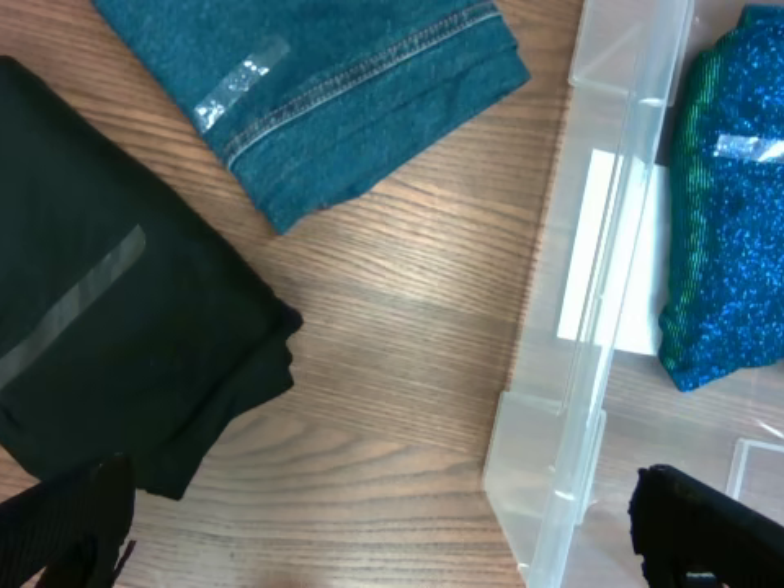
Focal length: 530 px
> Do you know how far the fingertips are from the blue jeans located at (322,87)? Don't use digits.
twenty-four centimetres
